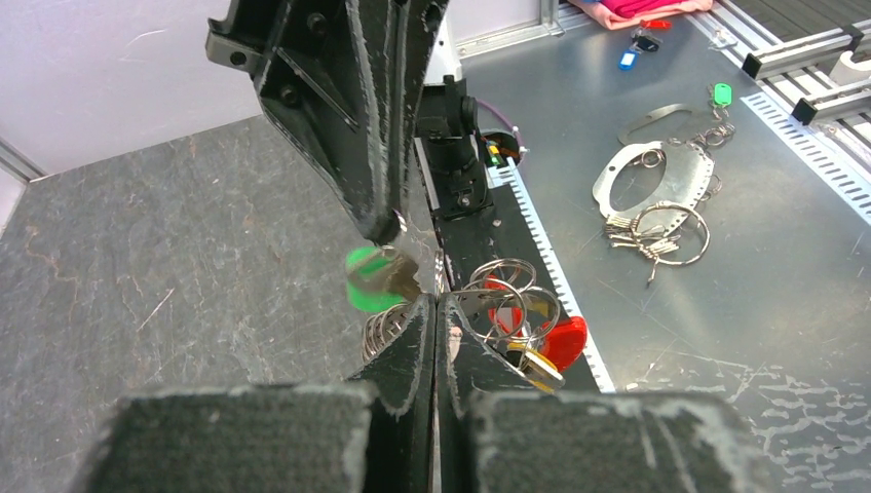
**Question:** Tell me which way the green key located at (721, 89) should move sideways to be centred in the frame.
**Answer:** left

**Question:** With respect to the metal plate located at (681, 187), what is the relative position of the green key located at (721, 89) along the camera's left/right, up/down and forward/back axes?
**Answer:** right 10.9 centimeters, up 15.5 centimeters, forward 9.2 centimeters

